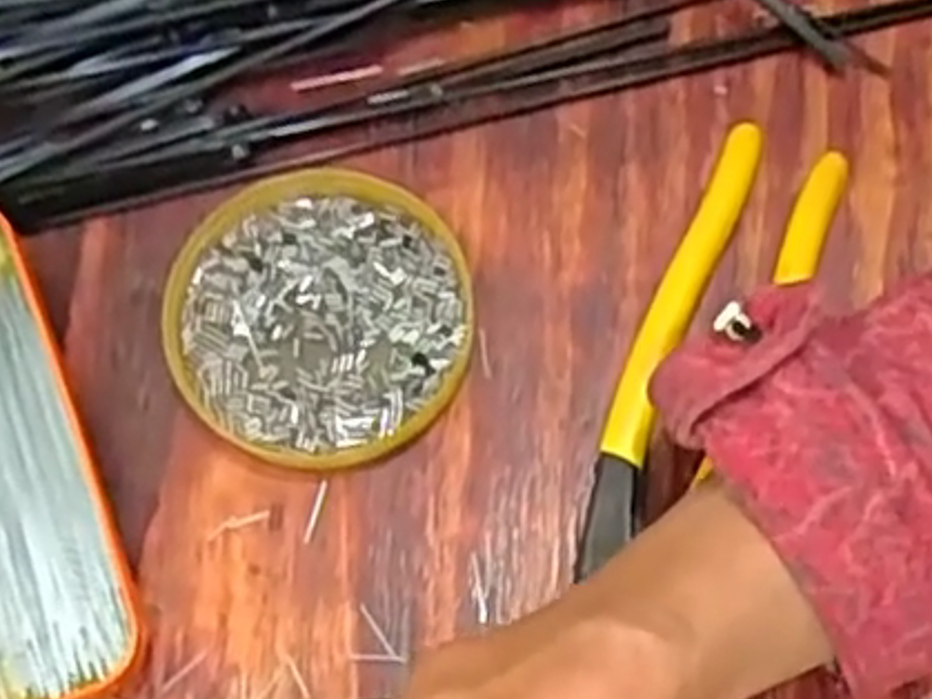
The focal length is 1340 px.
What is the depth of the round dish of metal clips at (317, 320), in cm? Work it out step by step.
Opposite edges: (159, 320), (475, 320)
True size ≈ 8.8 cm
Apparent size = 475 - 159 = 316 px
Distance from the camera = focal length * true size / apparent size = 1340 * 8.8 / 316 = 37.3 cm
